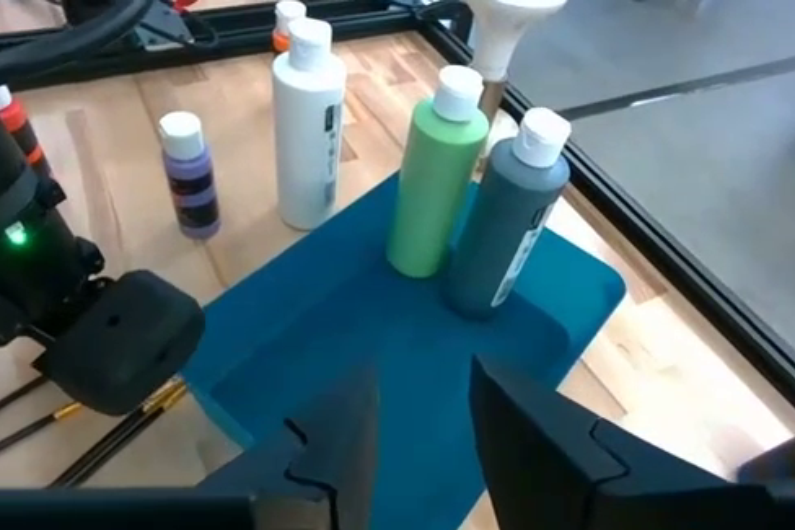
To bring the tool in line with the light green bottle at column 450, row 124, nudge it right.
The gripper's vertical error to the light green bottle, expressed in its own frame, is 4 centimetres up.
The forward distance from the fingertips along the gripper's pointing direction to the light green bottle is 25 centimetres.
